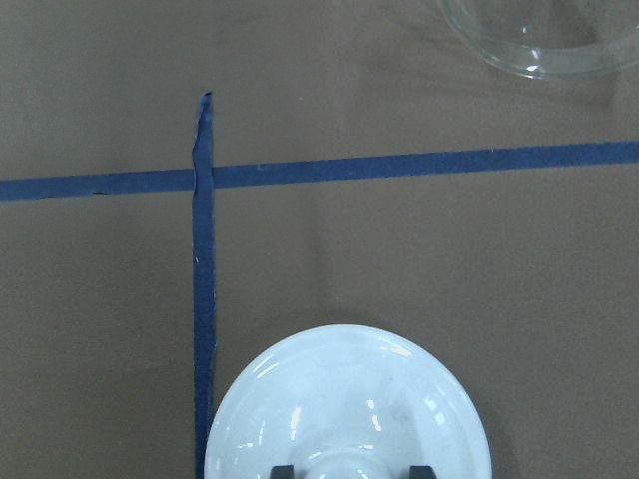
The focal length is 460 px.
Tell me how far into the scene pixel [230, 232] sits, measured from the camera. [metres]
0.203 m

Where along the depth axis is pixel [68, 74], counting from the camera in metres?
0.216 m

How far does pixel [547, 253] lie from the point of view of this shot in metres?
0.196 m

If I'm looking through this camera, how far away is pixel [244, 430] in metres?
0.181 m

What's the straight distance from pixel [244, 430] over to pixel [547, 253] in metres?
0.144 m

Depth of pixel [210, 83] from the viewer in metres?
0.212 m

Straight-line distance, pixel [284, 169] to pixel [68, 74] in metres?
0.112 m

